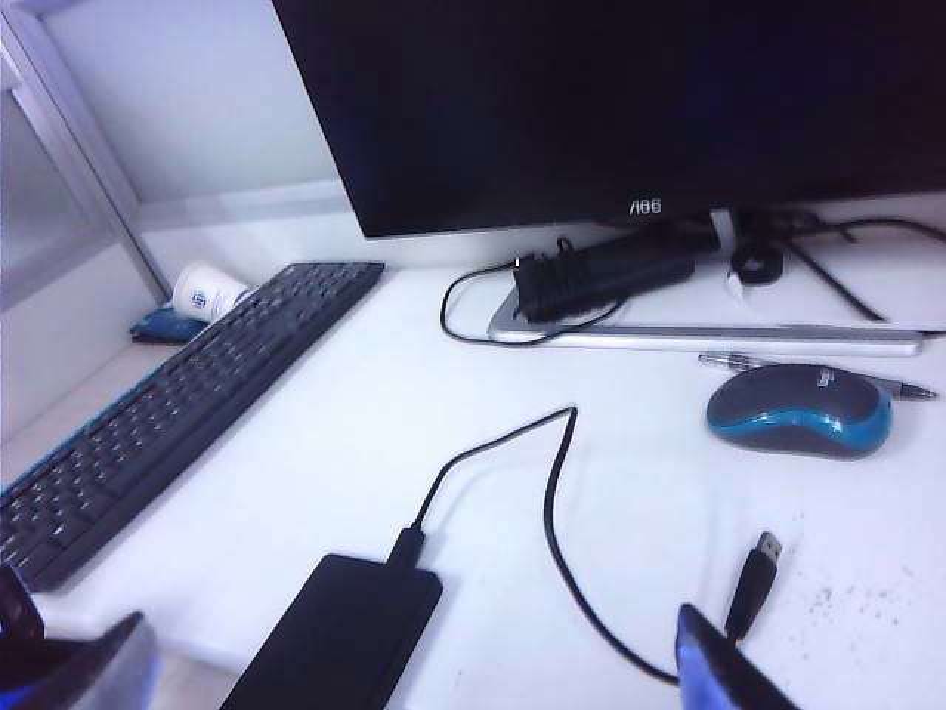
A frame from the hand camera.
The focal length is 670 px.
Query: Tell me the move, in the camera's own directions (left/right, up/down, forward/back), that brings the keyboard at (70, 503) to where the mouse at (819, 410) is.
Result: Right 489 mm / up 81 mm / back 140 mm
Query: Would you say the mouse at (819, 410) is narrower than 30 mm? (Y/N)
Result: N
